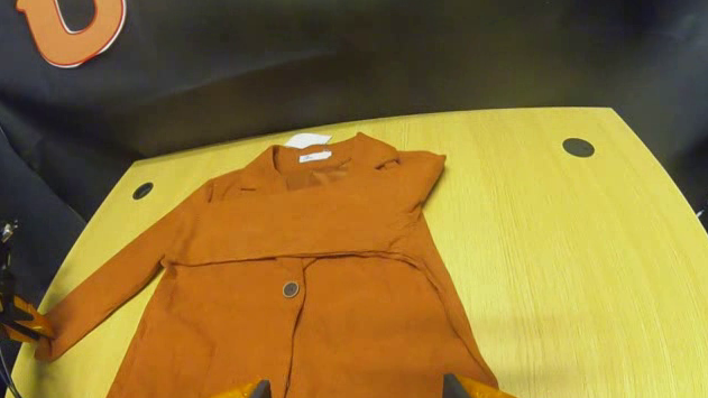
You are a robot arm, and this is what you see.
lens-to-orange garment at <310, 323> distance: 36.3 cm.
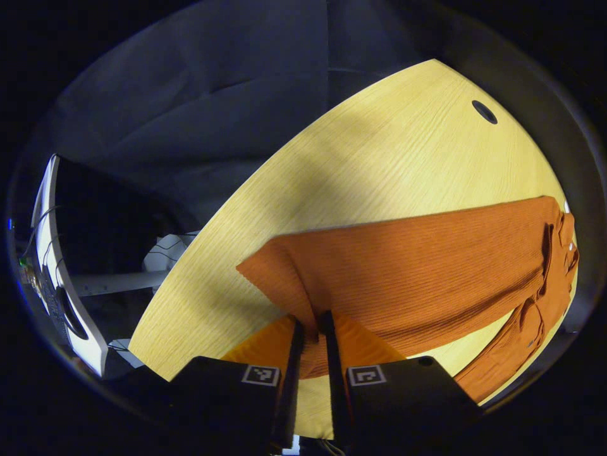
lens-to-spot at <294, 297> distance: 13.2 cm.
